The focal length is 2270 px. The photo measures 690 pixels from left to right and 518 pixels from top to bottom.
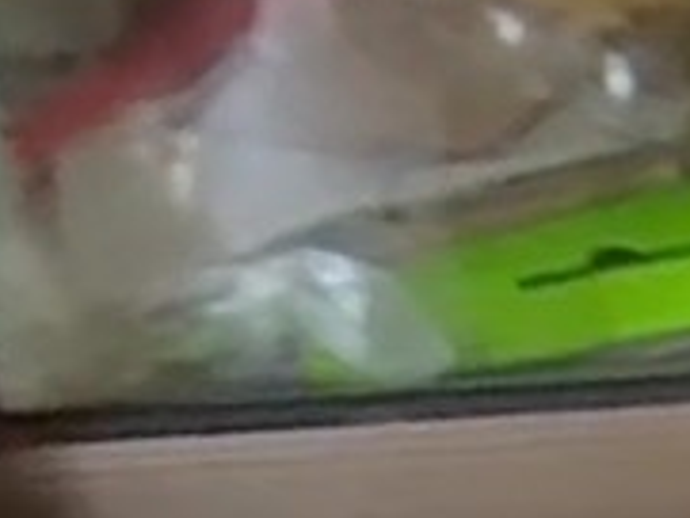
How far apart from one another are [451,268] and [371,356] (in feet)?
0.141

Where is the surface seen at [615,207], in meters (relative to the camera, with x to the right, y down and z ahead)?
(0.083, -0.016, 0.690)

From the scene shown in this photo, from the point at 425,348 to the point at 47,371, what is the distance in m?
0.116

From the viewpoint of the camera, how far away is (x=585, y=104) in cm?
69.9

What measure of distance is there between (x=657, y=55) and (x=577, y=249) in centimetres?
6.6

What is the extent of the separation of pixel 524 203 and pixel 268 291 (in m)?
0.084

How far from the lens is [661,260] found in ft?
2.232

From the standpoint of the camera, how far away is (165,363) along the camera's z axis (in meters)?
0.714

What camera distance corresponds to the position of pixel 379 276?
682mm

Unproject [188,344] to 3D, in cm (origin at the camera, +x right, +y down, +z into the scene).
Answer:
(-4.8, 2.6, 70.4)

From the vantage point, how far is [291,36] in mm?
1139

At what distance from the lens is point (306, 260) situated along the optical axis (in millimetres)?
688

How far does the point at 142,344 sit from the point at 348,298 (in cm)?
7.4

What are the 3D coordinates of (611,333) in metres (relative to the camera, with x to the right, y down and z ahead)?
(0.082, 0.023, 0.690)

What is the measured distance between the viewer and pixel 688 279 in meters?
0.680

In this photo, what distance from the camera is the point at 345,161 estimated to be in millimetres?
747

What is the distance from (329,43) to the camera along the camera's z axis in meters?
1.123
